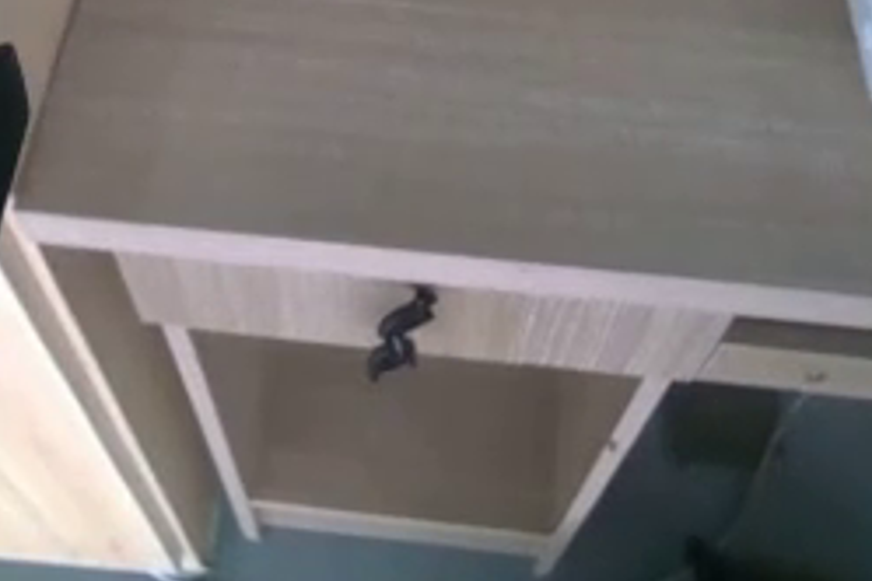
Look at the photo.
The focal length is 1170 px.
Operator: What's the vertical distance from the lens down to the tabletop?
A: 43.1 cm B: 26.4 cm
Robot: A
